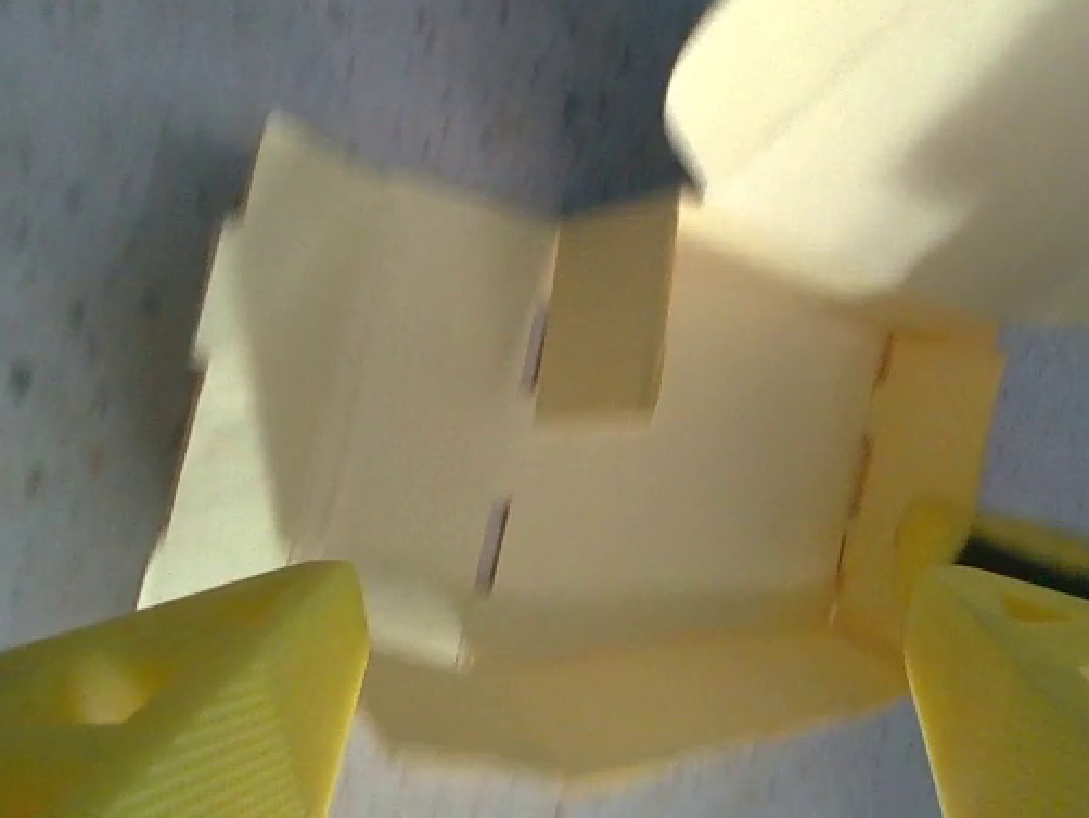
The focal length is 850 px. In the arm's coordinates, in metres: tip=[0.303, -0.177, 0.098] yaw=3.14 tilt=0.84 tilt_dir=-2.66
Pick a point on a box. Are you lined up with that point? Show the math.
Box: at (615, 465)
Going straight down, the gripper lands at: (306, 441)
Gap right in the image ≈ 0.076 m
Gap up in the image ≈ -0.022 m
Image right, in the arm's axes = (cos(yaw), sin(yaw)) = (cos(3.14), sin(3.14)) = (-1.000, 0.002)
Image up, in the arm's axes = (-sin(yaw), cos(yaw)) = (-0.002, -1.000)
Move = gap right × image right + gap up × image up = 0.076 × (-1.000, 0.002) + (-0.022) × (-0.002, -1.000) = (-0.076, 0.022) m
Target = tip + move = (0.303, -0.177) + (-0.076, 0.022) = (0.227, -0.155) m
Length of the move = √((-0.076)² + 0.022²) = 0.079 m
Lined up (within 0.02 m)? 0.079 ≥ 0.02, so no
